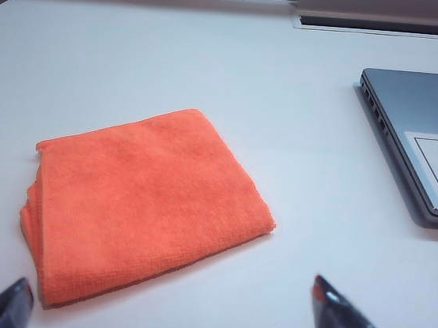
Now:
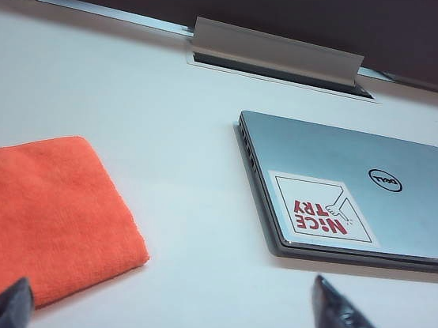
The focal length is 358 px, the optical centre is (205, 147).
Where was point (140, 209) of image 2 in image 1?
[260, 177]
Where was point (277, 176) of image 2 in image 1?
[416, 138]
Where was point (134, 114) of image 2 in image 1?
[243, 85]
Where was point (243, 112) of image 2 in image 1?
[365, 71]
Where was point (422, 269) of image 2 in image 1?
out of view
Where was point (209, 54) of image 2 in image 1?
[316, 15]
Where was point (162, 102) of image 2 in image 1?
[271, 70]
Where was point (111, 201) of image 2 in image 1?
[231, 169]
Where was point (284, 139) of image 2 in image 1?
[420, 96]
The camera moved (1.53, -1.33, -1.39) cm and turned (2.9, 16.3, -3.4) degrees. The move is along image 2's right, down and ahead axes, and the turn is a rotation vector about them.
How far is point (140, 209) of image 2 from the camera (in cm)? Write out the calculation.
Match in image 1: (260, 177)
Lens distortion: small
With the camera's turn undone = (260, 177) rotated by (-2.9, -16.3, 3.4) degrees = (155, 196)
Shift in x = 155 - 140 = 15 px
Pixels from centre = 155 - 205 = -50 px
Depth = (focal length · move right - pixels from centre · move ahead) / shift = (358 · 1.53 - (-50) · (-1.39)) / 15 = (547.74 - 69.5) / 15 = 478.24 / 15 = 31.9 cm
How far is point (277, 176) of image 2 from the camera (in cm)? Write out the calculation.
Match in image 1: (416, 138)
Lens distortion: small
With the camera's turn undone = (416, 138) rotated by (-2.9, -16.3, 3.4) degrees = (295, 165)
Shift in x = 295 - 277 = 18 px
Pixels from centre = 295 - 205 = 90 px
Depth = (focal length · move right - pixels from centre · move ahead) / shift = (358 · 1.53 - 90 · (-1.39)) / 18 = (547.74 - (-125.1)) / 18 = 672.84 / 18 = 37.4 cm
